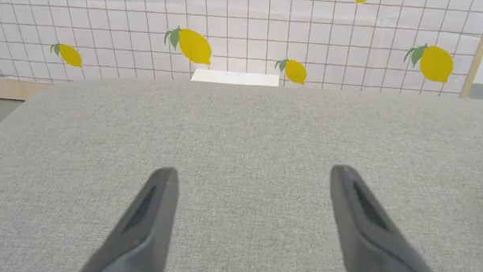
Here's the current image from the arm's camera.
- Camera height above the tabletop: 22.1 centimeters
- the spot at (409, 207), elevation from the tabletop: 0.0 centimeters
